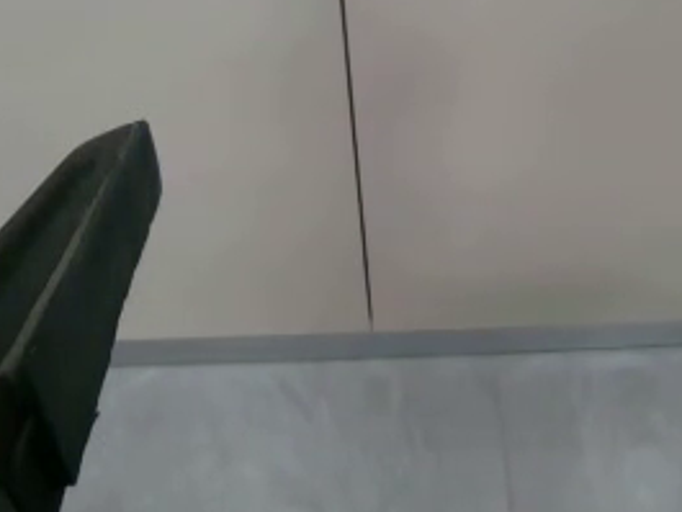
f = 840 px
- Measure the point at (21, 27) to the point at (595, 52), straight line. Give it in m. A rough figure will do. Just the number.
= 0.39
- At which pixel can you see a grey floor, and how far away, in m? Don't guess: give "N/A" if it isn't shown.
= (441, 484), 0.80 m
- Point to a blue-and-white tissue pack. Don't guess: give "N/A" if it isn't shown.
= N/A
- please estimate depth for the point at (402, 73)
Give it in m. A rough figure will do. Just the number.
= 0.58
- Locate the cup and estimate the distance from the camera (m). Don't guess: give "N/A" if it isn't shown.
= N/A
